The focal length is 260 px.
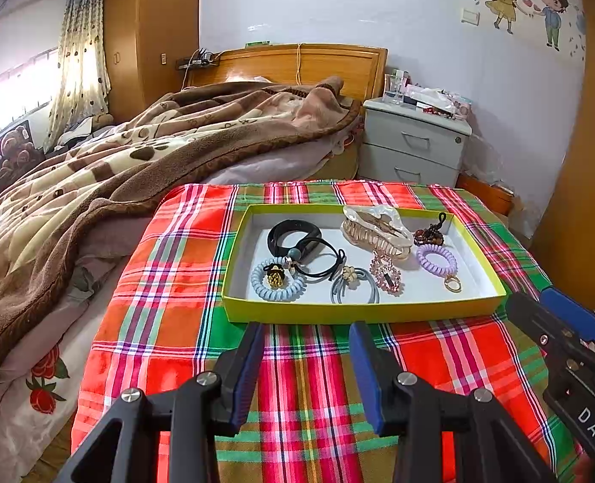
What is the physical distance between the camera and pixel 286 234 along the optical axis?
1.060 feet

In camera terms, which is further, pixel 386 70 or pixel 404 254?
pixel 386 70

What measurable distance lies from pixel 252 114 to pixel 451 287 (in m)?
1.003

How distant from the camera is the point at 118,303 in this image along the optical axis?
0.750 ft

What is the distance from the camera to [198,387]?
0.068m

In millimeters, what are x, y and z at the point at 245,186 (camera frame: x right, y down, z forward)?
(-85, -90, 417)

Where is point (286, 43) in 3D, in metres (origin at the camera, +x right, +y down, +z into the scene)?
(-0.076, -1.182, 1.235)

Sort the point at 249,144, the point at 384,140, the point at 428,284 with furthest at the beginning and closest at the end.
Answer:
the point at 384,140 → the point at 249,144 → the point at 428,284

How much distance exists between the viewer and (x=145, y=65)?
4.325ft

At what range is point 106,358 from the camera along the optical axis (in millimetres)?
176

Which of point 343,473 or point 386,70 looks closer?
point 343,473

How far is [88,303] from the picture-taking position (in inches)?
13.54

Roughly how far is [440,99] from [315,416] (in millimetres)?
1157

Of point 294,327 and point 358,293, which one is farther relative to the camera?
point 358,293

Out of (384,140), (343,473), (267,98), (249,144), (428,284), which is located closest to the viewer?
(343,473)

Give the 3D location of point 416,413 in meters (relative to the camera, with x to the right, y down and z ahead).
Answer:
(0.033, 0.047, 0.056)

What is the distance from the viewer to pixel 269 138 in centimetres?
63.4

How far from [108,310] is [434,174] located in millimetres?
1007

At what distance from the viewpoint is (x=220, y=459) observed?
128 millimetres

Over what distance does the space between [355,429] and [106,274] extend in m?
0.468

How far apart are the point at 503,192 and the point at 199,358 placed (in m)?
1.311

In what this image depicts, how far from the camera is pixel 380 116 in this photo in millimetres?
845

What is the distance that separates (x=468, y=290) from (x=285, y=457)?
0.832 feet
